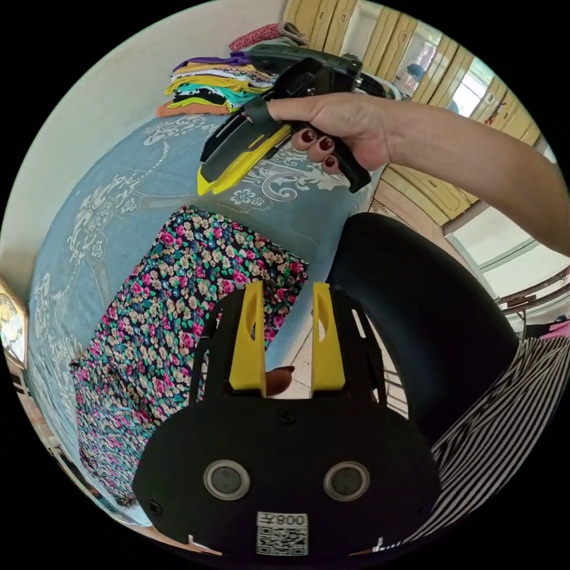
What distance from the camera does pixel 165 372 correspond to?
173 millimetres

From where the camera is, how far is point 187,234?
219 millimetres

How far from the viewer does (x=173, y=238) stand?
214mm

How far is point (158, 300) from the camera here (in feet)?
0.637

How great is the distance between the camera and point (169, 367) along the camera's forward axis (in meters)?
0.175

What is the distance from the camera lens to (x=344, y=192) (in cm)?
28.1

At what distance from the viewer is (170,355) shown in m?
0.179

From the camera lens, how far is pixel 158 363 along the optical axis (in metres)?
0.174
